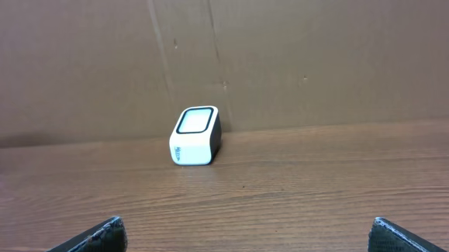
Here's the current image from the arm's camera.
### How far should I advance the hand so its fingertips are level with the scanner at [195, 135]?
About 15.7 inches

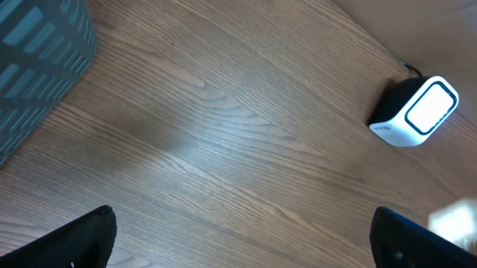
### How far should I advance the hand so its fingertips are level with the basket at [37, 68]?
About 5.0 inches

